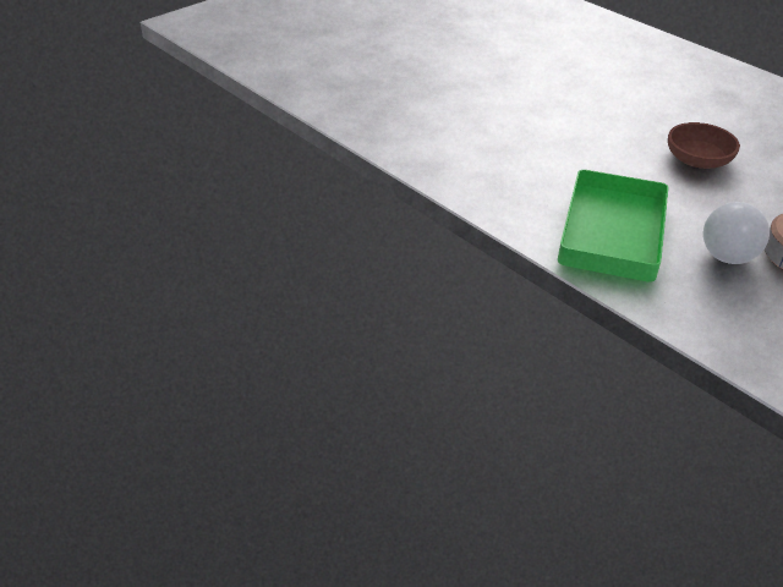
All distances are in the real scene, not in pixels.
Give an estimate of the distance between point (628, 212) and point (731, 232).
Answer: 0.137m
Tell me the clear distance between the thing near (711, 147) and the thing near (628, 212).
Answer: 0.076m
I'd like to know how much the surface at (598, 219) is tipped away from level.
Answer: 0 degrees
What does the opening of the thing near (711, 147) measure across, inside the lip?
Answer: 0.080m
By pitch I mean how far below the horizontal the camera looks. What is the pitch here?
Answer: 41 degrees
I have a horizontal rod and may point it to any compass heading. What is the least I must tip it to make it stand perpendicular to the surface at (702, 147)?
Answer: 89 degrees
